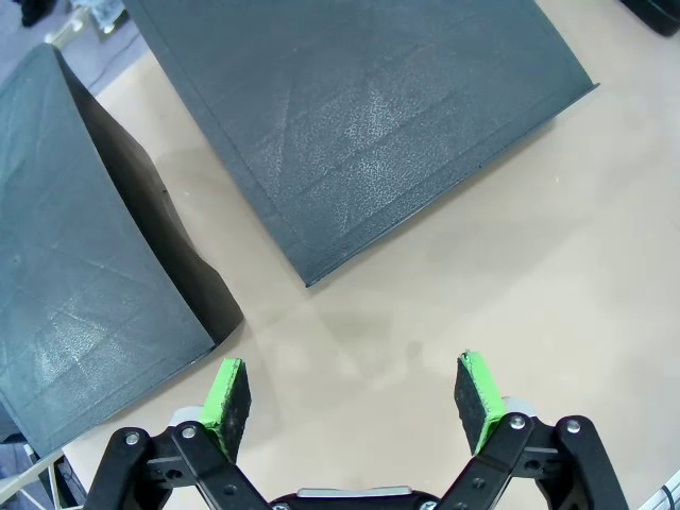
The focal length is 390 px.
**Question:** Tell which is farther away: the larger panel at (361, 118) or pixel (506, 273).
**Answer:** pixel (506, 273)

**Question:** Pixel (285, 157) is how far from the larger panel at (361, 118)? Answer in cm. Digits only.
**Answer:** 4.4

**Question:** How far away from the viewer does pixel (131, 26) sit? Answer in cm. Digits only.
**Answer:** 150.5

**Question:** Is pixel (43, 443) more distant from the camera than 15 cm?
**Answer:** Yes

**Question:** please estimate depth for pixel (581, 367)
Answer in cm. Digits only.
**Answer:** 22.2

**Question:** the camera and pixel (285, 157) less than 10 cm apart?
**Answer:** No

